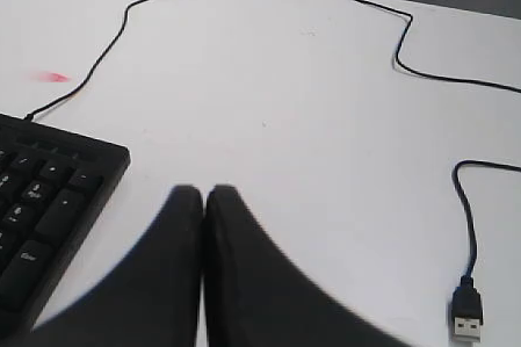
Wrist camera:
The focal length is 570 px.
Is it a move to the right to line the TCP up with the loose USB plug at pixel (465, 315)?
1. Yes
2. No
Answer: 1
In the gripper's own frame, what's the up/down move from the current aim to the loose USB plug at pixel (465, 315)?
1. 14 centimeters down
2. 14 centimeters up
Answer: 1
How far in front of the end effector tip, along its axis, is the loose USB plug at pixel (465, 315)?
1. 23 centimeters
2. 9 centimeters
3. 15 centimeters
Answer: 3
